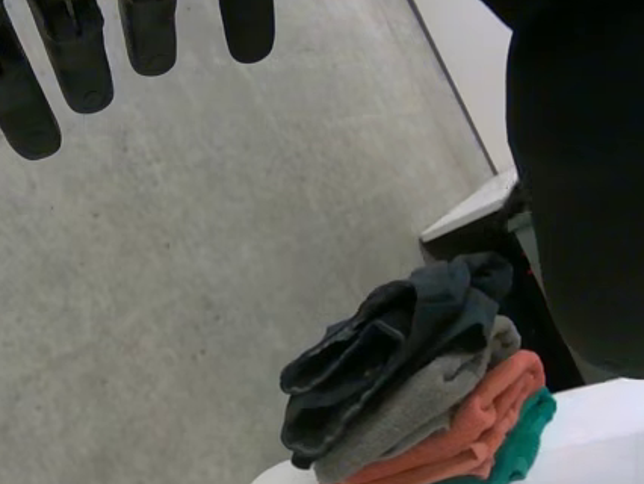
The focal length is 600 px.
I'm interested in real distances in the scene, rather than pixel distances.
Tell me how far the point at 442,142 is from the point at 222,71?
1.188 m

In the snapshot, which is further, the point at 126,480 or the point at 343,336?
the point at 126,480

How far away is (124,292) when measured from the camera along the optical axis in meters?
0.833

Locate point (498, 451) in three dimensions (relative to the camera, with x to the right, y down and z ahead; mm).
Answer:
(165, 197, 559)

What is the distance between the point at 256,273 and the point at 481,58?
1.655m

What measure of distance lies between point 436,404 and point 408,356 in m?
0.048

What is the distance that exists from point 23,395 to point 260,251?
55.8 cm

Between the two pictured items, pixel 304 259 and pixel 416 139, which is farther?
pixel 416 139

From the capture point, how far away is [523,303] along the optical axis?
1791mm

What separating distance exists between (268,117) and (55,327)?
30.25 inches

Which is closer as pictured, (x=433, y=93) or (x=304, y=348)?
(x=304, y=348)

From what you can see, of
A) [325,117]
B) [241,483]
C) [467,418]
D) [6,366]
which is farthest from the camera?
[325,117]

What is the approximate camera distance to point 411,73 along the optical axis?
2.286 meters

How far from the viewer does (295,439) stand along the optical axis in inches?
22.24

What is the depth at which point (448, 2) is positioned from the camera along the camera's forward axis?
2.384 meters

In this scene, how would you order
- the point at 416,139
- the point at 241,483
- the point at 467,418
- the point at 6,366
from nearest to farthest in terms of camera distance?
the point at 467,418 < the point at 6,366 < the point at 241,483 < the point at 416,139

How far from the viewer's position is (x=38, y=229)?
759 mm

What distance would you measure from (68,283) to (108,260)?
0.079 meters

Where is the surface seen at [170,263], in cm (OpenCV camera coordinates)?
(-24.2, 3.5, 92.9)

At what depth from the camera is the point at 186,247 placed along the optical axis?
972mm

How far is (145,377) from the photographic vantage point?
2.630 feet

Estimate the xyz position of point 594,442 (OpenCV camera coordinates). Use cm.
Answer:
(25.0, 18.5, 55.3)

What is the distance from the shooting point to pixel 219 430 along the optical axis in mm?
871
